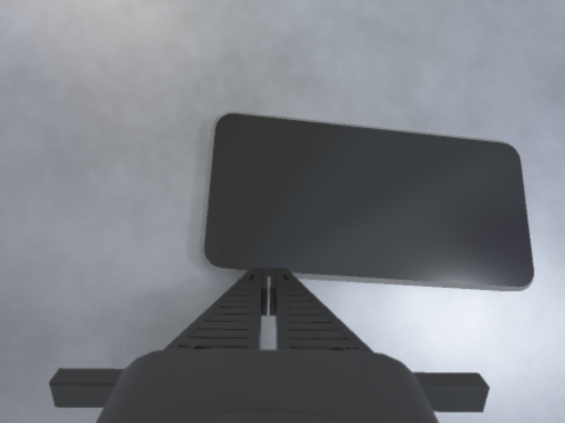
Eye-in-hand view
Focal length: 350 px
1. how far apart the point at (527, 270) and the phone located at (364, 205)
8 cm
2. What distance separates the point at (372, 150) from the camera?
17 cm
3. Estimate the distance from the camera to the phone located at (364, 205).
17 cm
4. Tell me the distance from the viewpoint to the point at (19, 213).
15 cm
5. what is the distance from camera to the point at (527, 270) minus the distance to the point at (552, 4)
-5 cm
